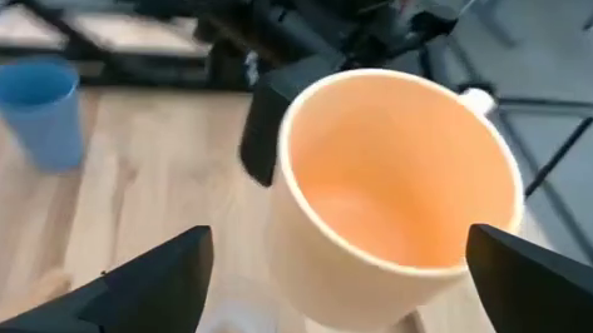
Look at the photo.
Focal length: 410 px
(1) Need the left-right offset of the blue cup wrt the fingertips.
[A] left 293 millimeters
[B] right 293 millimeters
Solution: A
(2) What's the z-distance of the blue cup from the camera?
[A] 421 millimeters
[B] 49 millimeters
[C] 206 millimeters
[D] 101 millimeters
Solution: A
